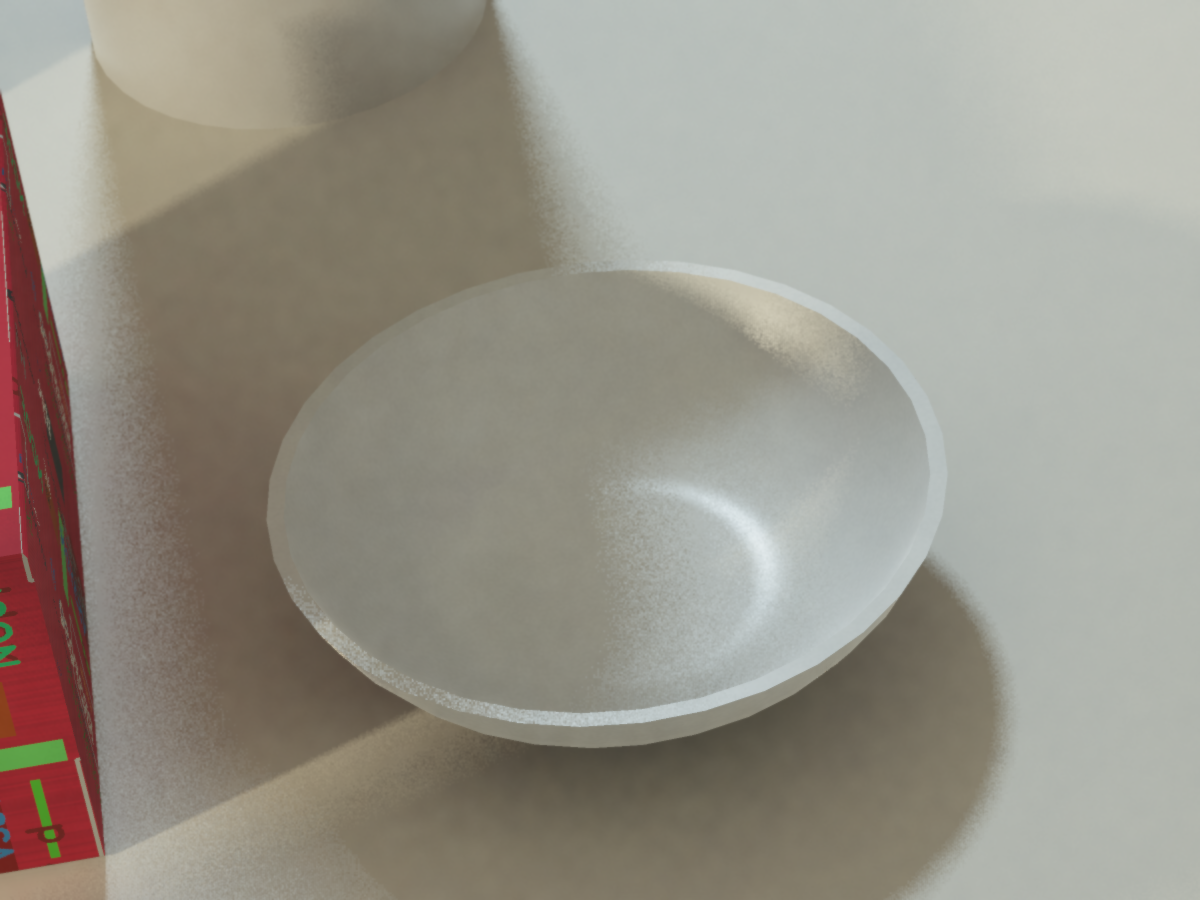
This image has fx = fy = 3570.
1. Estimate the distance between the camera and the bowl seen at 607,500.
65.9 cm
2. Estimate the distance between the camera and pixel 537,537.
65.3 cm
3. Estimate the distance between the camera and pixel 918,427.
62.9 cm
